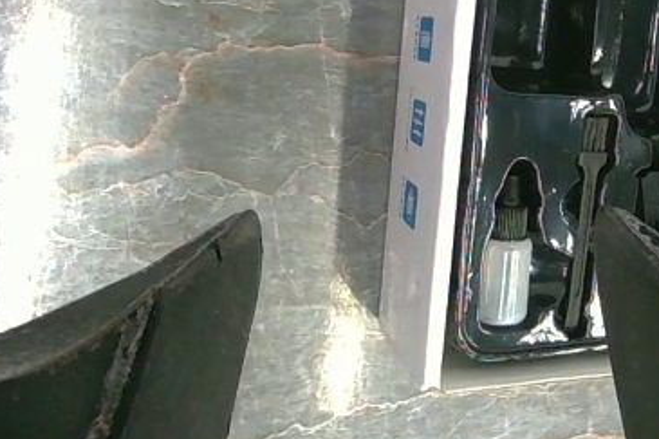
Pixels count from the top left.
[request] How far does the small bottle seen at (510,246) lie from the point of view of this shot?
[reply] 250 millimetres
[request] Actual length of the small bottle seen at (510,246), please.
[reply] 55 millimetres
